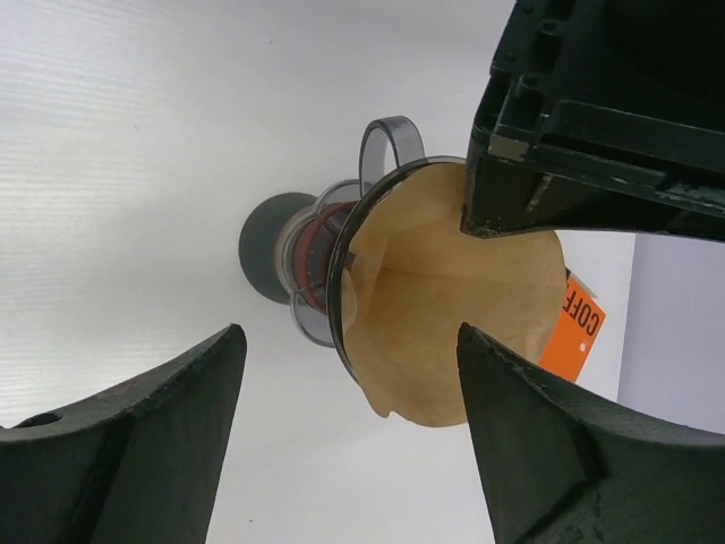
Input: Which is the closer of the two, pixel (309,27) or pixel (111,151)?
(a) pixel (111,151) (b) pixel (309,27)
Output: a
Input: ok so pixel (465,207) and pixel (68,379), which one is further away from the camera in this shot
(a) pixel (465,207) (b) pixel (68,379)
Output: b
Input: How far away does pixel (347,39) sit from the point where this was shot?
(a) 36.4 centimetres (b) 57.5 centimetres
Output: a
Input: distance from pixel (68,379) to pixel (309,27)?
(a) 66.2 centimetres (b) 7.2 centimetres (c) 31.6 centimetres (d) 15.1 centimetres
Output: c
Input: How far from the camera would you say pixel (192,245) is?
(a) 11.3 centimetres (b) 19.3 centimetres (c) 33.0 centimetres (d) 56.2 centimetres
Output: c
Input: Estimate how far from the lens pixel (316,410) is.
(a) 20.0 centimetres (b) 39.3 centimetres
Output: b
